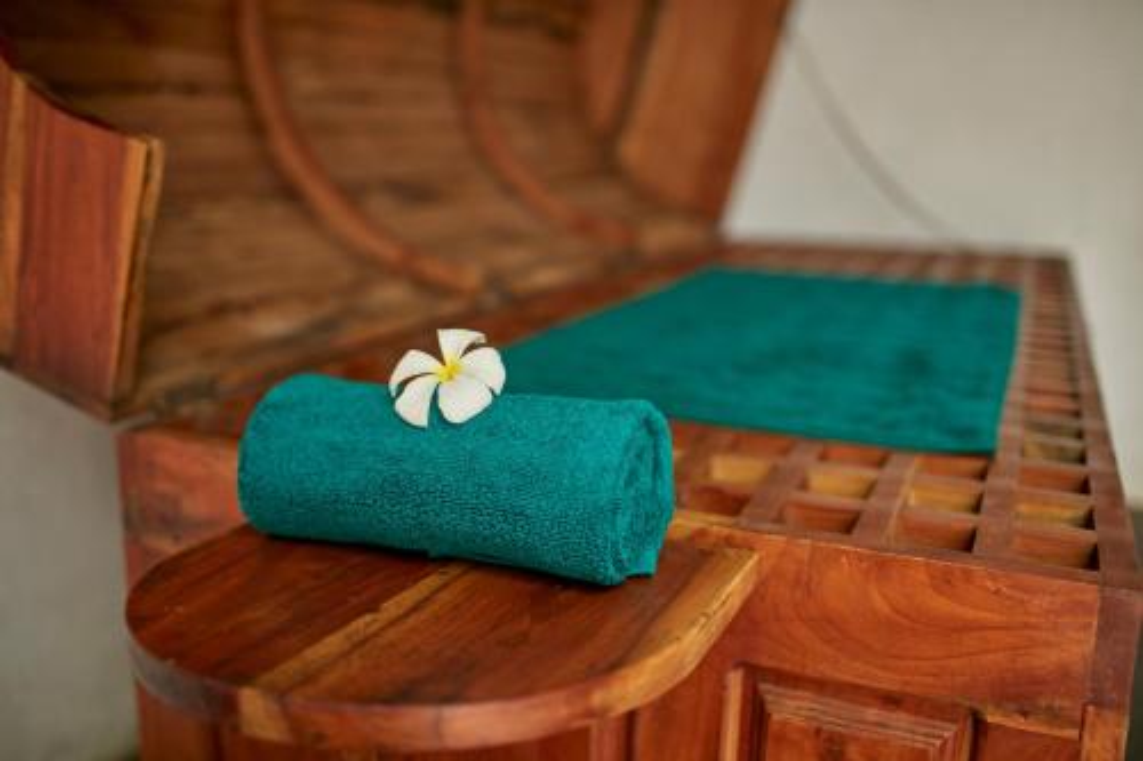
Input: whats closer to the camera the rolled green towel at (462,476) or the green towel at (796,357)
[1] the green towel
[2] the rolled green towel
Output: 2
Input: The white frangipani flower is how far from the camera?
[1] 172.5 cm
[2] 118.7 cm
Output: 2
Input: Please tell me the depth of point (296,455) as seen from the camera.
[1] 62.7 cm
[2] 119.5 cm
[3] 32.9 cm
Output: 2
